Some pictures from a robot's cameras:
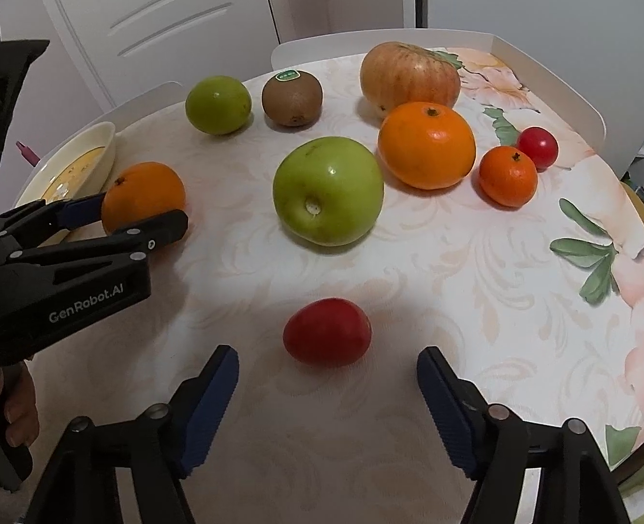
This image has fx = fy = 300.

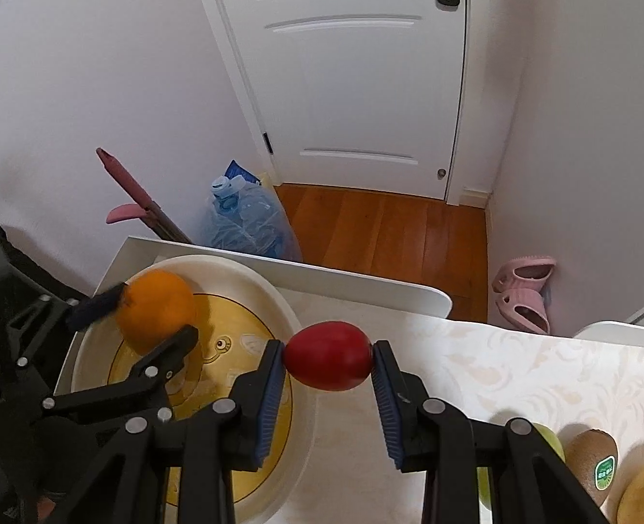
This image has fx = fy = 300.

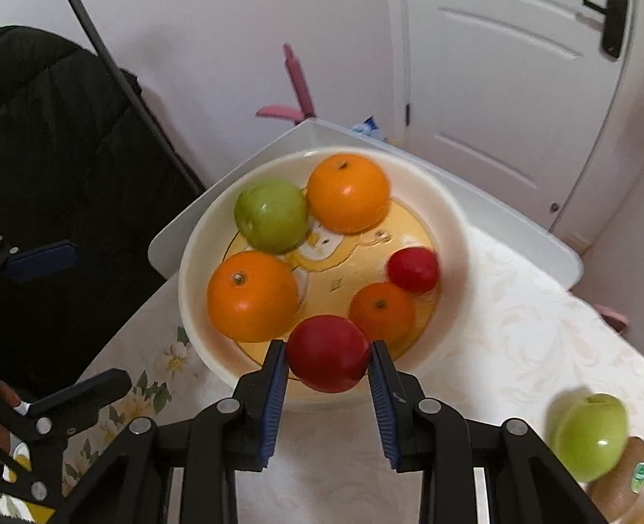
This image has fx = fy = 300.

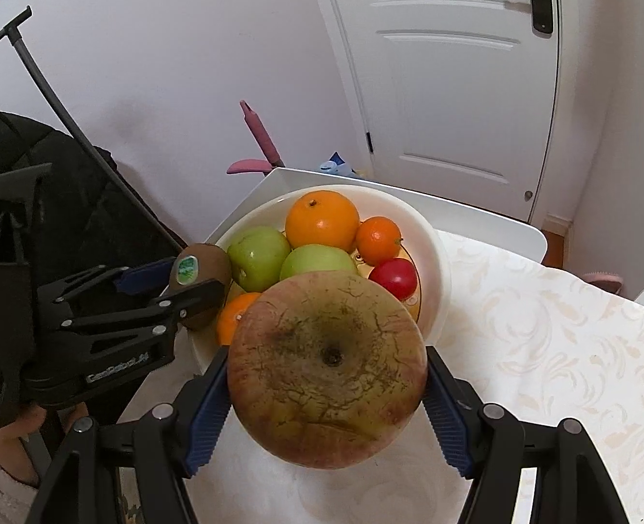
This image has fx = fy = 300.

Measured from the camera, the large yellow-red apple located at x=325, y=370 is 8.3 centimetres away.
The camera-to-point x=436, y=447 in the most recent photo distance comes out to 14.5 centimetres.
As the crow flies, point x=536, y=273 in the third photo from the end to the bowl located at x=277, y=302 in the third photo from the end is 53.8 centimetres.
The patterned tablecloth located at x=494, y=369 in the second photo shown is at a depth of 15.6 centimetres.
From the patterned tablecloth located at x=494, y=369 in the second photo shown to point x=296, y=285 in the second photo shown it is 14.4 centimetres.
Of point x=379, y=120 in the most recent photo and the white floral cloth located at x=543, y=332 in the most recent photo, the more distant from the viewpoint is point x=379, y=120 in the most recent photo.
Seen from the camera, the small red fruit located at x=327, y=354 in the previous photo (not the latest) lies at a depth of 10.6 centimetres.
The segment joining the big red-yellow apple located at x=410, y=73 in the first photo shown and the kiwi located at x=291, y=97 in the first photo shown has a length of 8.7 centimetres.
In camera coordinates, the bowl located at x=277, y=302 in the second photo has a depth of 17.3 centimetres.
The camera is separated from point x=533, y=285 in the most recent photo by 18.5 centimetres.
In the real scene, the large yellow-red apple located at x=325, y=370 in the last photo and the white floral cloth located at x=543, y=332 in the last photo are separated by 17.6 centimetres, point to point.
